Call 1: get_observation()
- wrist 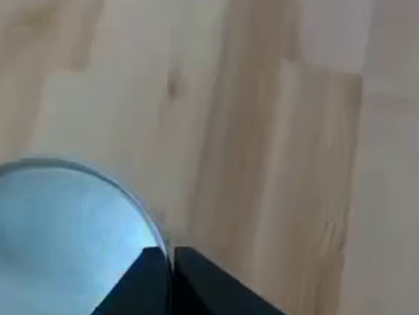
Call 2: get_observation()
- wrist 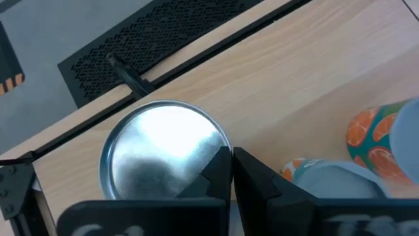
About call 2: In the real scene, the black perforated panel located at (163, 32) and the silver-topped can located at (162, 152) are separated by 0.52 m, point to point.
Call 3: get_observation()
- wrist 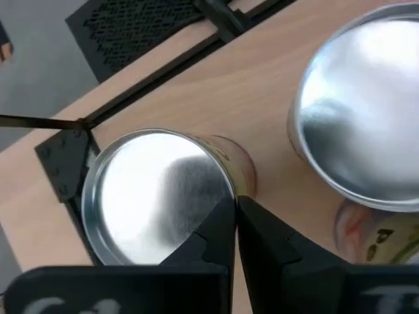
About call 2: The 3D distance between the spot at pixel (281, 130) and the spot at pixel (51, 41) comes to 1.56 m.
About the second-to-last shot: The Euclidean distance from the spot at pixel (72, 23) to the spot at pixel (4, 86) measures 0.55 m.
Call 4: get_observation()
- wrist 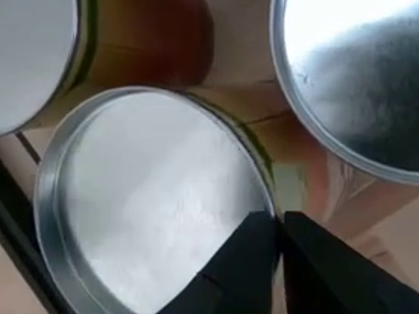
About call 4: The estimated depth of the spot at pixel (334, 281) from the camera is 0.07 m.
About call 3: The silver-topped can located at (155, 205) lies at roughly 0.13 m from the camera.
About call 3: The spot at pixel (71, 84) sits 1.21 m from the camera.
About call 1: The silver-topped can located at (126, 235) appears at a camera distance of 0.12 m.
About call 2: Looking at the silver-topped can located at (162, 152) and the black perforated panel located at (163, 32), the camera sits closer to the silver-topped can.
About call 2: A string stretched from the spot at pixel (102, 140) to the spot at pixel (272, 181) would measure 0.20 m.
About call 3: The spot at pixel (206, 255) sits 0.06 m from the camera.
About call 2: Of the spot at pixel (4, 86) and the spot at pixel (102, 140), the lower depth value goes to the spot at pixel (102, 140).
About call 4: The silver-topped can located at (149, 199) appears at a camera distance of 0.12 m.
